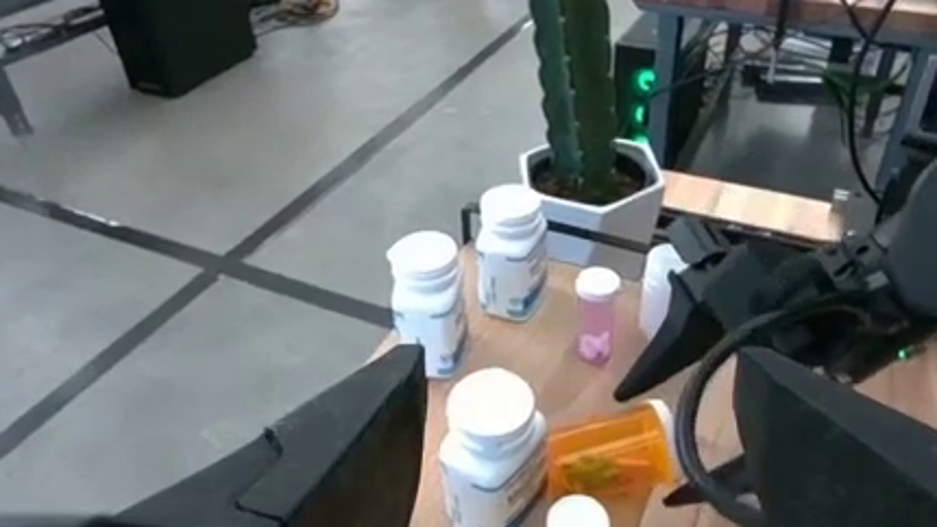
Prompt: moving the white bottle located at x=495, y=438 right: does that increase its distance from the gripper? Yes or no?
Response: No

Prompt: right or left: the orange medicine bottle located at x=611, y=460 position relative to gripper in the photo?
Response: right

